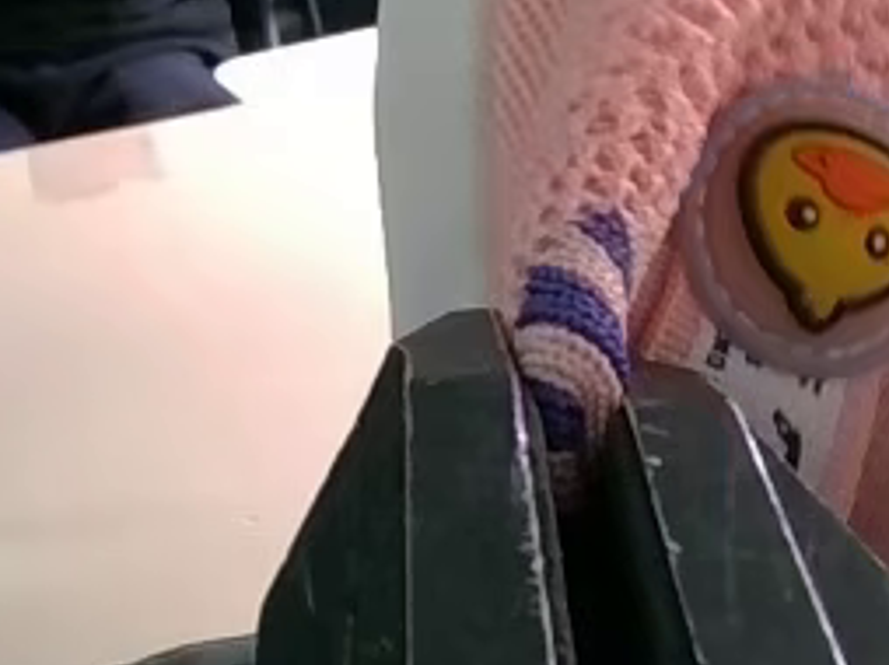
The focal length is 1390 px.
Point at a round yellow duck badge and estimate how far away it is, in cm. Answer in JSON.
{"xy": [827, 222], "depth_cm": 12.5}
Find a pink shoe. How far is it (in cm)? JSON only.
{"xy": [806, 145], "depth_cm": 12.3}
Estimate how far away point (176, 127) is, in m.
0.648
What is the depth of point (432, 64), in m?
0.121
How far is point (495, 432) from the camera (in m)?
0.080
